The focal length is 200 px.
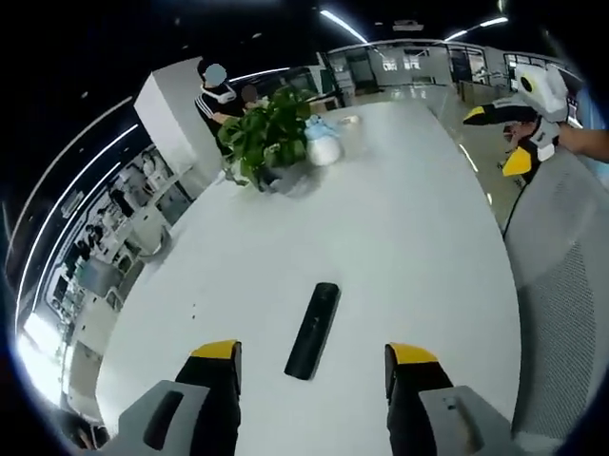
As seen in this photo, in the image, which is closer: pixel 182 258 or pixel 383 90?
pixel 182 258

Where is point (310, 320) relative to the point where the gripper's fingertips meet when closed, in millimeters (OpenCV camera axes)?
(-4, 60, 151)

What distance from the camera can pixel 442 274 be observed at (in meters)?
0.259

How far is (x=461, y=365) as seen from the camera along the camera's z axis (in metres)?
0.165

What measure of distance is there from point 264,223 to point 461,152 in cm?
62.7

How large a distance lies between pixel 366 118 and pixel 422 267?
3.095 ft

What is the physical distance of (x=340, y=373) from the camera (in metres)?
0.221

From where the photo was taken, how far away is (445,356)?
183 mm

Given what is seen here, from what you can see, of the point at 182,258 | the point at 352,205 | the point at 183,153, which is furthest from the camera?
the point at 183,153

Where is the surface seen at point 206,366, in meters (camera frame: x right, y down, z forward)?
(-0.049, 0.056, 0.069)

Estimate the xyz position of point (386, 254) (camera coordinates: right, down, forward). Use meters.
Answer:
(0.120, 0.017, 0.321)

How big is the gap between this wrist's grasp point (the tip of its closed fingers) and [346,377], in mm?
157

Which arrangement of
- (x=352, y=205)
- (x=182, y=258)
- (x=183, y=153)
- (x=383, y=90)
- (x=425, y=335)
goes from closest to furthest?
(x=425, y=335), (x=352, y=205), (x=182, y=258), (x=183, y=153), (x=383, y=90)

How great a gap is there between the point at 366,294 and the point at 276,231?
10.57 inches

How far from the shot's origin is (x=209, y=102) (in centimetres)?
95.9

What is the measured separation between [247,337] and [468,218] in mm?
458

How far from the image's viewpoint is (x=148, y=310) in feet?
1.479

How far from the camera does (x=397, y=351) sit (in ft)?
0.286

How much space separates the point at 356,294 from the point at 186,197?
3.637m

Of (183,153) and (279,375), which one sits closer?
(279,375)

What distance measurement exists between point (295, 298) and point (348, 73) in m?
6.432

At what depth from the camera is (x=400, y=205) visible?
0.384 m

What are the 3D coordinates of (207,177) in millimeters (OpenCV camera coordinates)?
(-1648, -1030, 2652)

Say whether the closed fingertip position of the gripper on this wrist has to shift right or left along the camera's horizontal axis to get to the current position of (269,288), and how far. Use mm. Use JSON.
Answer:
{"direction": "left", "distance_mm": 81}

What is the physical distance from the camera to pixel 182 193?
285.0cm

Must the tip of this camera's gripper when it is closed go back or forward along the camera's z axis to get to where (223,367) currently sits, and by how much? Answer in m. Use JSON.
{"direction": "back", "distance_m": 0.054}
